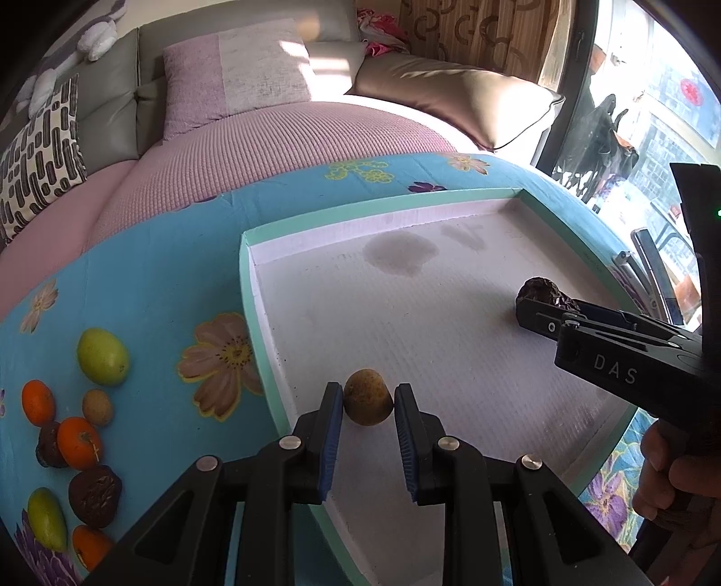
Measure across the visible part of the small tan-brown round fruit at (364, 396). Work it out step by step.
Real size ≈ 2.6 cm
Edges: (354, 373), (377, 424)
Size in the image = √((377 - 354)² + (424 - 373)²) = 56 px
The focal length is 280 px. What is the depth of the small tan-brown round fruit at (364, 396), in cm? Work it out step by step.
Depth = focal length · real size / size in the image = 280 · 2.6 / 56 = 13.0 cm
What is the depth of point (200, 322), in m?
0.17
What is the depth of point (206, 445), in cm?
12.2
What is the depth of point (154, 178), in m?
0.30
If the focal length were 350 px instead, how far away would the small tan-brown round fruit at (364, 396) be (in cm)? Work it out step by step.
Depth = focal length · real size / size in the image = 350 · 2.6 / 56 = 16.2 cm
